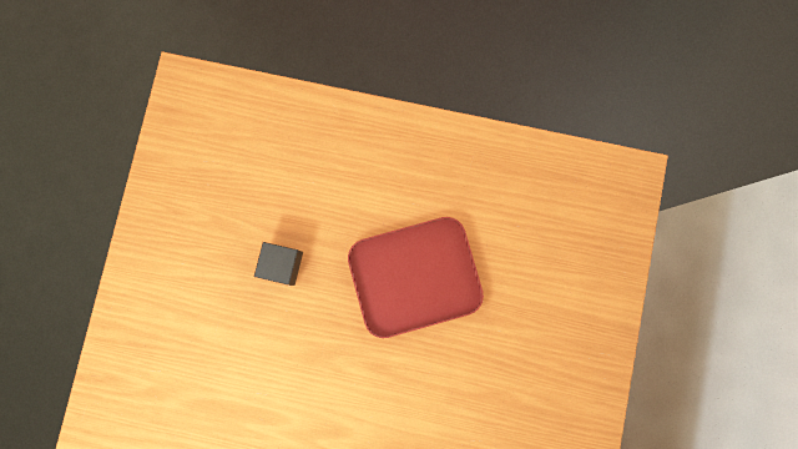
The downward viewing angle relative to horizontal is 84 degrees.
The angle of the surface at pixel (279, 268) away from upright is 90 degrees.
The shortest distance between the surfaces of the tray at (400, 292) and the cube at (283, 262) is 66mm.
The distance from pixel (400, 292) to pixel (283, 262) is 172mm.
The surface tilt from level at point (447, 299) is 0 degrees.
